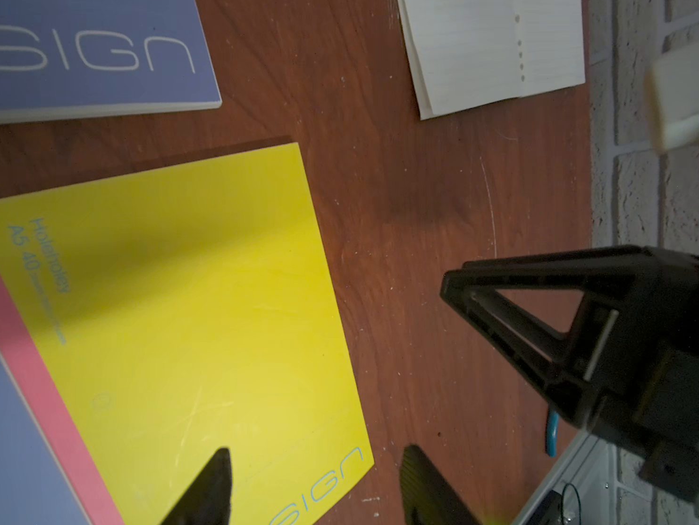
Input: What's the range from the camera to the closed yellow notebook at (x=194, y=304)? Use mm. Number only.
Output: 150
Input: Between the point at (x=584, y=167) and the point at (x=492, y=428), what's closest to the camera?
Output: point at (x=492, y=428)
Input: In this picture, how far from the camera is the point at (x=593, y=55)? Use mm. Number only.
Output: 475
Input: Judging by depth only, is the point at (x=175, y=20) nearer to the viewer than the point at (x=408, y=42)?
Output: Yes
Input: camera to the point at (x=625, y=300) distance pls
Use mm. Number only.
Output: 134
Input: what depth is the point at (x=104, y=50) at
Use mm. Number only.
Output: 122
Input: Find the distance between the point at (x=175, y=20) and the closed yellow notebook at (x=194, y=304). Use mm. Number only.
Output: 120
